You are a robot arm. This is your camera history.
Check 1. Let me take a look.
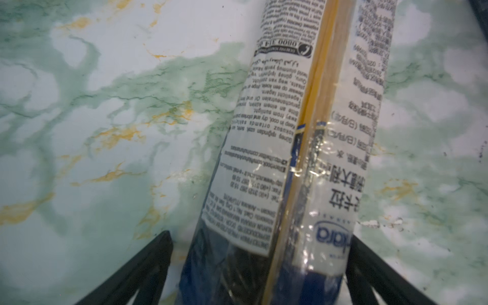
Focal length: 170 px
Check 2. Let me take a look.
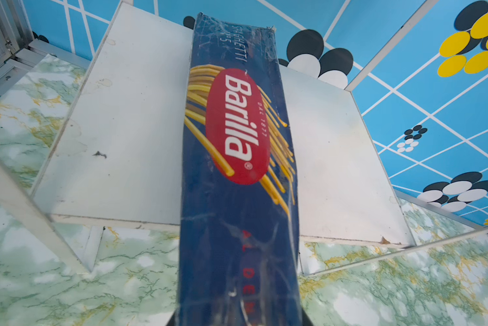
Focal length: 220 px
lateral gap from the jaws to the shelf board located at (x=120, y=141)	7.3 cm left
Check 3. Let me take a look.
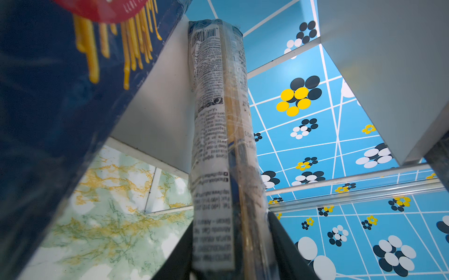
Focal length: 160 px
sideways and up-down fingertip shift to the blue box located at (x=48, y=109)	4.6 cm left, 7.4 cm up
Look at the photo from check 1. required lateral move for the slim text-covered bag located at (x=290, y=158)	right
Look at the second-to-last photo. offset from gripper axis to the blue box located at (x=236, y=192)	0.1 cm right, 4.5 cm up
